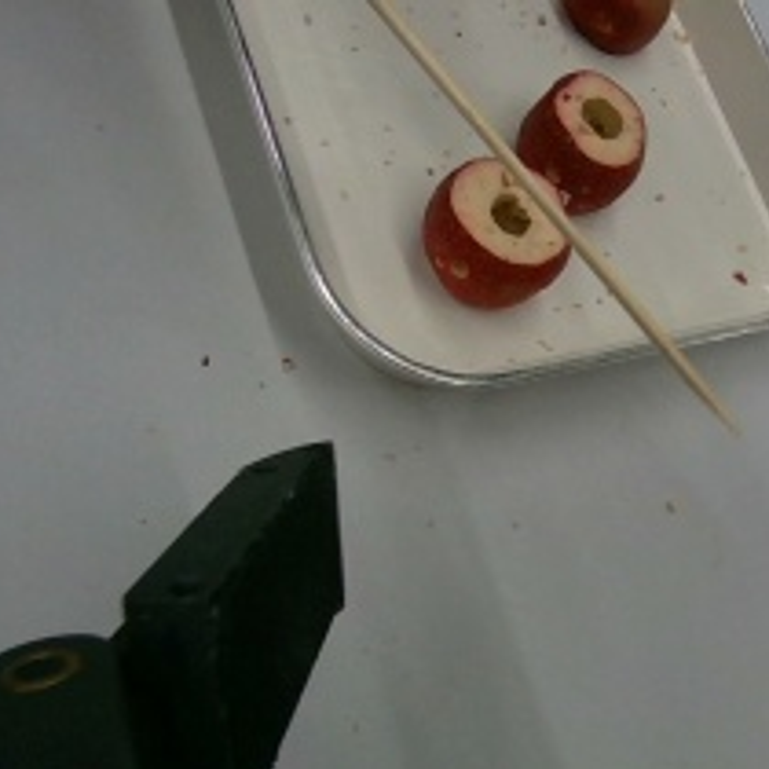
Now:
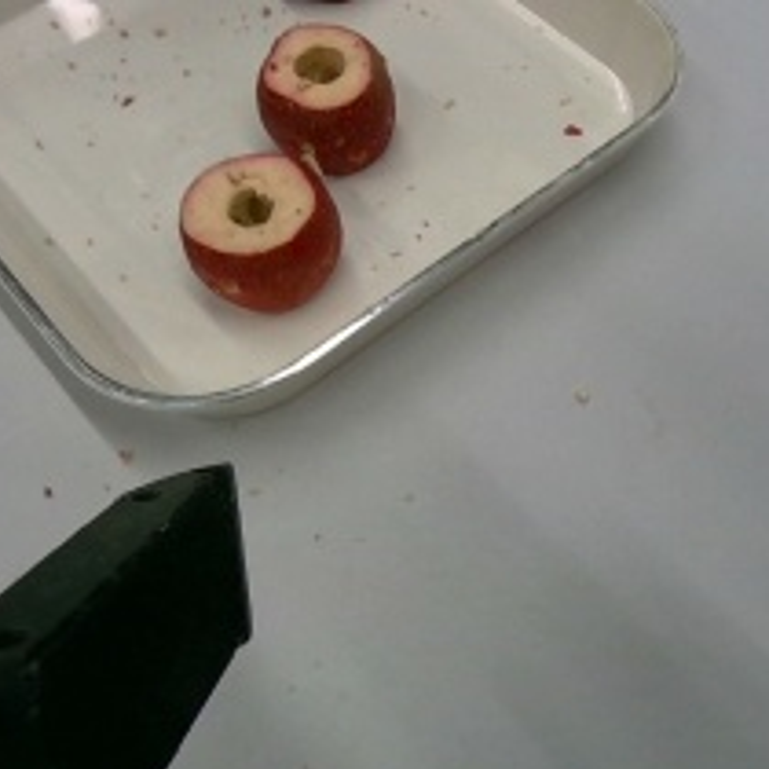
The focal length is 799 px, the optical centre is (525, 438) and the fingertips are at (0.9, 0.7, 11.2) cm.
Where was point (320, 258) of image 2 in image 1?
[541, 287]
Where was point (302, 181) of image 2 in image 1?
[559, 217]
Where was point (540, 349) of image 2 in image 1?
[654, 450]
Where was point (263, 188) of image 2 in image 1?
[526, 203]
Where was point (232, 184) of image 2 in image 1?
[503, 184]
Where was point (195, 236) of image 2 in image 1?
[459, 213]
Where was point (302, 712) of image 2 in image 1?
[368, 677]
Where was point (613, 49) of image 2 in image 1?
out of view
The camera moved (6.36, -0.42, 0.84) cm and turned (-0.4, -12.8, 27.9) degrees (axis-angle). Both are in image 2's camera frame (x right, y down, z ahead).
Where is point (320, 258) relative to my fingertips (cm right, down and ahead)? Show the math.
Match in image 1: (541, 287)
Lens distortion: small
Corrected for the turn = (541, 287) rotated by (0.4, 12.8, -27.9) degrees = (640, 245)
Parallax in x = 640 - 320 = 320 px
Pixels from centre = 640 - 525 = 115 px
Depth = (focal length * move right - pixels from centre * move ahead) / parallax = (799 * 6.36 - 115 * 0.84) / 320 = (5081.64 - 96.6) / 320 = 4985.04 / 320 = 15.6 cm
Right of the camera = (x - centre x) * depth / focal length = (320 - 525) * 15.6 / 799 = -4.0 cm
Down from the camera = (y - centre y) * depth / focal length = (258 - 438) * 15.6 / 799 = -3.5 cm
Offset = (right, down, depth) - fingertips = (-4.0, -3.5, 15.6) - (0.9, 0.7, 11.2) = (-4.9, -4.2, 4.4) cm
Would the fingertips close on that exact spot? no
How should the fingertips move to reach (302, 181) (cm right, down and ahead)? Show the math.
Match in image 1: (559, 217)
Lens distortion: small
Corrected for the turn = (559, 217) rotated by (0.4, 12.8, -27.9) degrees = (622, 174)
Parallax in x = 622 - 302 = 320 px
Pixels from centre = 622 - 525 = 97 px
Depth = (focal length * move right - pixels from centre * move ahead) / parallax = (799 * 6.36 - 97 * 0.84) / 320 = (5081.64 - 81.48) / 320 = 5000.16 / 320 = 15.6 cm
Right of the camera = (x - centre x) * depth / focal length = (302 - 525) * 15.6 / 799 = -4.4 cm
Down from the camera = (y - centre y) * depth / focal length = (181 - 438) * 15.6 / 799 = -5.0 cm
Offset = (right, down, depth) - fingertips = (-4.4, -5.0, 15.6) - (0.9, 0.7, 11.2) = (-5.3, -5.7, 4.4) cm
Would the fingertips close on that exact spot? no
